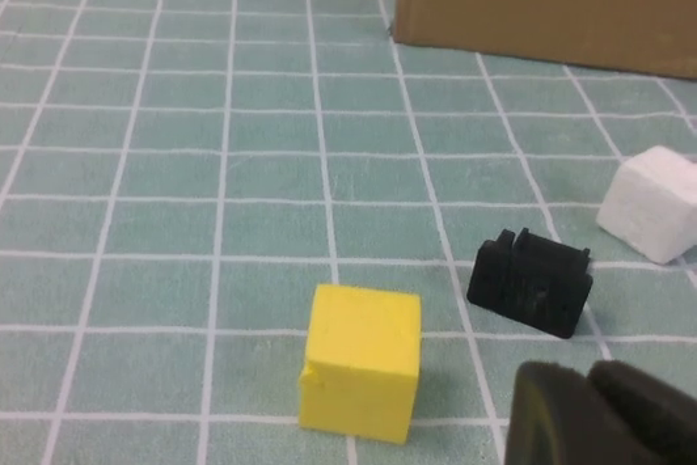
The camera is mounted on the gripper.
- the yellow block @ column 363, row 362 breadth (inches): 1.4
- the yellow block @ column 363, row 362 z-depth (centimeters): 24.0
